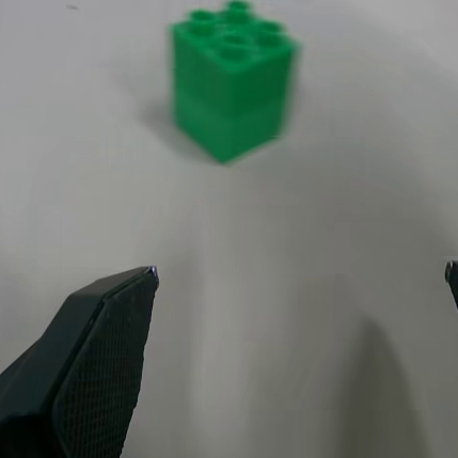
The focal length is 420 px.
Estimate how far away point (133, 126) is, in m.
0.178
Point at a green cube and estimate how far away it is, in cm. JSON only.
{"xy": [233, 91], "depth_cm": 14.3}
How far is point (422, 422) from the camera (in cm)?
11.0
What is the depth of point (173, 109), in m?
0.172
